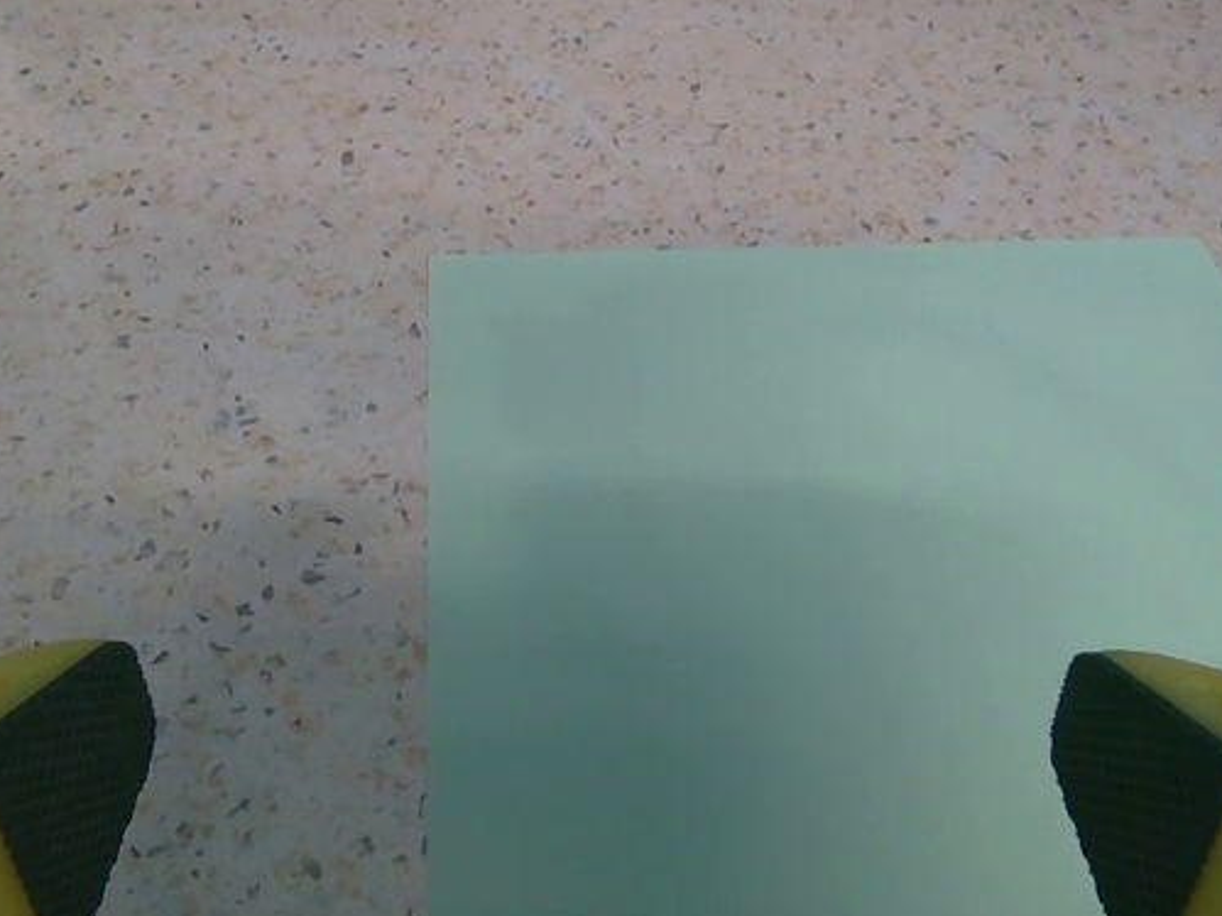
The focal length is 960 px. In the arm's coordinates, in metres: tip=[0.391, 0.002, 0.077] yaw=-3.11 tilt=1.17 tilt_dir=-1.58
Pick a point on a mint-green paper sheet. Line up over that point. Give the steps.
Mint-green paper sheet: at (792, 518)
Spot straight below the gripper: (564, 849)
Gap right in the picture ~ 0.042 m
Gap up in the picture ~ 0.060 m
Picture right, in the arm's axes = (cos(yaw), sin(yaw)) = (cos(-3.11), sin(-3.11)) = (-1.000, -0.032)
Picture up, in the arm's axes = (-sin(yaw), cos(yaw)) = (0.032, -1.000)
Move = gap right * picture right + gap up * picture up = 0.042 * (-1.000, -0.032) + 0.060 * (0.032, -1.000) = (-0.040, -0.061) m
New position = tip + move = (0.391, 0.002) + (-0.040, -0.061) = (0.351, -0.059) m
Distance to move = sqrt((-0.040)**2 + (-0.061)**2) = 0.073 m
Lined up before moving (within 0.02 m)? 0.073 >= 0.02, so no
